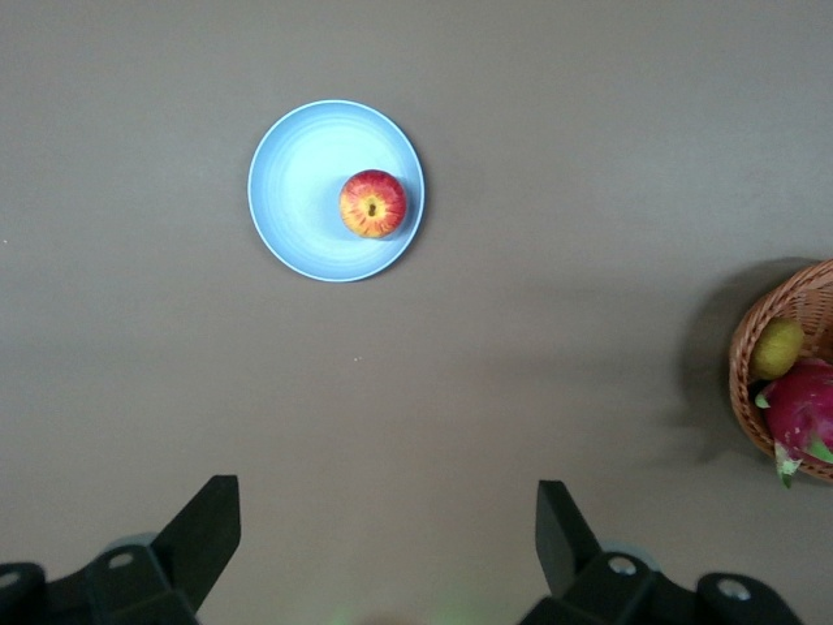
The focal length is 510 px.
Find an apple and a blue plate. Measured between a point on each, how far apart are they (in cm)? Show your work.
Apple: pixel (371, 201), depth ≈ 52.1 cm
Blue plate: pixel (331, 139), depth ≈ 57.0 cm
Gap across the image ≈ 9.6 cm
Depth gap = 57.0 - 52.1 = 4.9 cm
Straight-line distance = √(gap across the image² + depth gap²) = √(9.6² + 4.9²) = 10.8 cm
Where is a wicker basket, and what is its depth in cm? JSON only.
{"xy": [802, 298], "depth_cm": 56.8}
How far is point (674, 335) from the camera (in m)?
0.602
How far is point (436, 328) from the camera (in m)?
0.613
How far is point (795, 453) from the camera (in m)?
0.548
